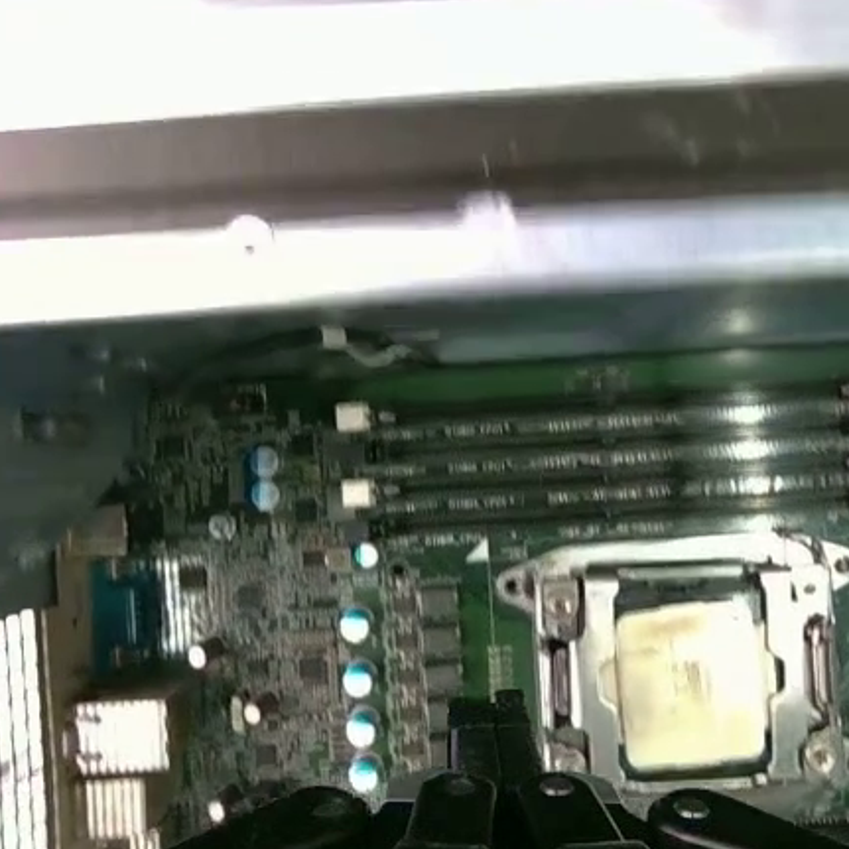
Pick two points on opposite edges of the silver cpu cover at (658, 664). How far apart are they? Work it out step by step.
True size ≈ 8.2 cm
Endpoints: (539, 671), (834, 656)
Size in the image = √((834 − 539)² + (671 − 656)²) = 295 px
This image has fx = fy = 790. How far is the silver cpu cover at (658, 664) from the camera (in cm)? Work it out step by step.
Distance = focal length × true size ÷ size in the image = 790 × 8.2 ÷ 295 = 22.0 cm
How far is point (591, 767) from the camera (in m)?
0.213
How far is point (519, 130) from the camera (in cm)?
7.3
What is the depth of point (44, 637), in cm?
18.6
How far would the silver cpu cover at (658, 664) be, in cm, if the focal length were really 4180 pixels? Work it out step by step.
Distance = focal length × true size ÷ size in the image = 4180 × 8.2 ÷ 295 = 116.2 cm
